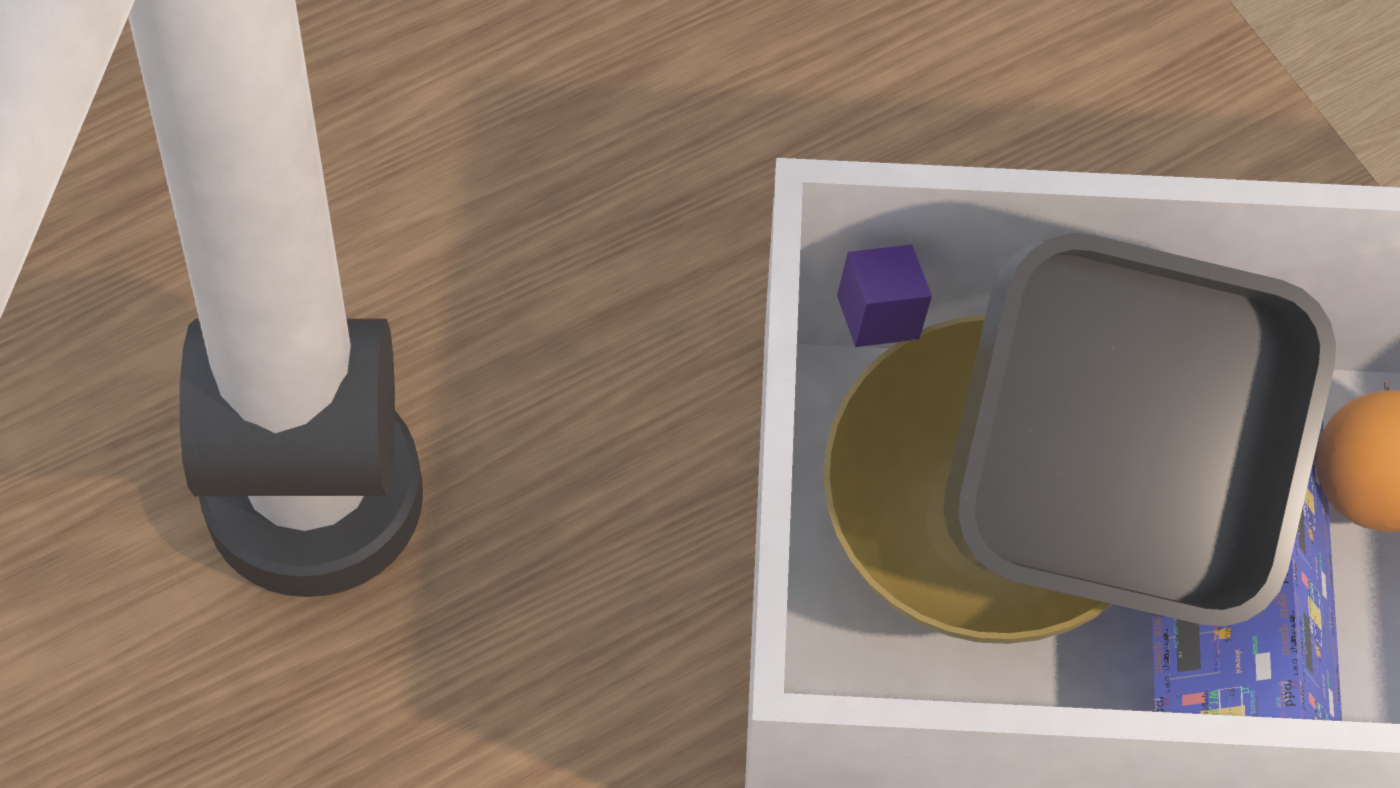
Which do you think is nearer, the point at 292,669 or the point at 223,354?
the point at 223,354

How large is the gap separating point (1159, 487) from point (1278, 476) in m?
0.06

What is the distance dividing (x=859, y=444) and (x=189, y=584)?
0.36 m

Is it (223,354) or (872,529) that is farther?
(872,529)

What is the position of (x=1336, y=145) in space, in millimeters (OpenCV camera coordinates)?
(368, -144, 1581)

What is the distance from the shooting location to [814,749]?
126.2 cm

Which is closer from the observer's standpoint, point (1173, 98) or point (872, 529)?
point (872, 529)

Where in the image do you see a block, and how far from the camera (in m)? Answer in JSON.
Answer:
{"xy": [884, 295], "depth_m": 1.377}

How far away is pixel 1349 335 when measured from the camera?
1.48 meters

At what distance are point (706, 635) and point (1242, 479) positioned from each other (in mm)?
291

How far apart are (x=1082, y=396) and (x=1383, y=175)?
4.021ft

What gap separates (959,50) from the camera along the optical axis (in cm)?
160.9

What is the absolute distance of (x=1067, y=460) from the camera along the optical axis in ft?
4.39

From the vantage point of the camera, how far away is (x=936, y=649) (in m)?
1.43

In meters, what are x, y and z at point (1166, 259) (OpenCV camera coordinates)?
(0.221, -0.064, 1.298)

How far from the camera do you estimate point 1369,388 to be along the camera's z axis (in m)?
1.50

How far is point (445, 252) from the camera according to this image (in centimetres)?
154.1

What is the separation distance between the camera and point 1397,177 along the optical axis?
8.101 feet
